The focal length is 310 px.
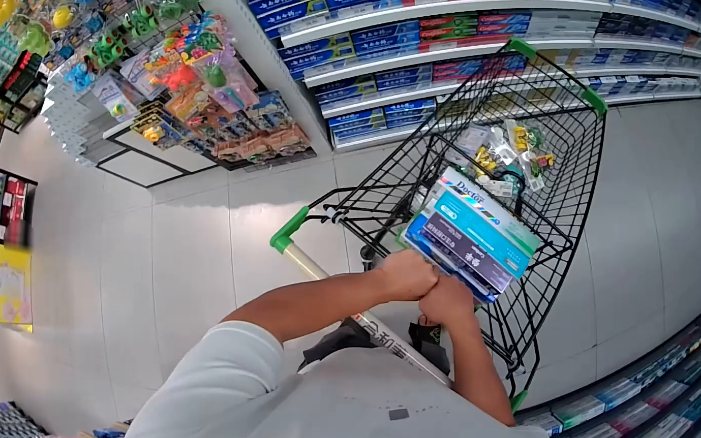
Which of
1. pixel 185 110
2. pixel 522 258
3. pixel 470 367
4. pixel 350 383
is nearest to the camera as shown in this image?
pixel 350 383

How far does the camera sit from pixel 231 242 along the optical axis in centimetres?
153.8

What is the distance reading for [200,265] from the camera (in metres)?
1.551

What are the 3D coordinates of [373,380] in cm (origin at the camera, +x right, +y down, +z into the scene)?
(3.1, 18.8, 33.2)

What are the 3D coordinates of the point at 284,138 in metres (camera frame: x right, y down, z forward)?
(-0.258, -0.318, 1.188)

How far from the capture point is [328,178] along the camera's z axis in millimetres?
1511

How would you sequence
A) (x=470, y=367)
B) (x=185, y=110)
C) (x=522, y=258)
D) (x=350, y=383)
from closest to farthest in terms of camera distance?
1. (x=350, y=383)
2. (x=470, y=367)
3. (x=522, y=258)
4. (x=185, y=110)

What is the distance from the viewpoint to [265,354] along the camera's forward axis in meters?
0.268

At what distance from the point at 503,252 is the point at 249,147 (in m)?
1.058

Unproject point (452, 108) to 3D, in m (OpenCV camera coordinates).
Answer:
(0.388, -0.399, 1.063)

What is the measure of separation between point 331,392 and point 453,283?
284 mm

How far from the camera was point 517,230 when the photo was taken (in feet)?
1.711

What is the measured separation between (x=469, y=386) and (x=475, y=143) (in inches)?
30.15

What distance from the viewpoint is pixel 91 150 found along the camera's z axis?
1102 mm

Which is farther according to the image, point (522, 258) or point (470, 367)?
point (522, 258)

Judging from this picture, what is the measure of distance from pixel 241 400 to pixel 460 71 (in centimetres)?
120.2

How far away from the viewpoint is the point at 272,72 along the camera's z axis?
2.938 ft

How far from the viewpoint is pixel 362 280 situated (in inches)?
18.79

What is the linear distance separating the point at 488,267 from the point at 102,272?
2.242 meters

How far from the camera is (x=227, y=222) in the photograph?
157.0cm

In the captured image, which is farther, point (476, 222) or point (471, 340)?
point (476, 222)

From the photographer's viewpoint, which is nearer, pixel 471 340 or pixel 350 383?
pixel 350 383

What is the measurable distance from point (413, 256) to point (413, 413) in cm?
27.7
